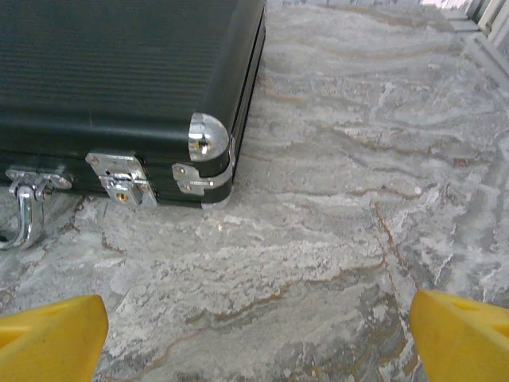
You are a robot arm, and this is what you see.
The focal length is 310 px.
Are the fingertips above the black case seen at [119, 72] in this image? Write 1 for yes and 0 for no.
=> 0.
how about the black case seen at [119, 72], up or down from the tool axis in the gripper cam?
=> Up.
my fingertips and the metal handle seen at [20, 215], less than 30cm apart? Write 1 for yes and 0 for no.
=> 1
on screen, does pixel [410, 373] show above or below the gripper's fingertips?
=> Below.
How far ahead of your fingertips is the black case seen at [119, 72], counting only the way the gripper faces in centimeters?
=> 10.5cm.
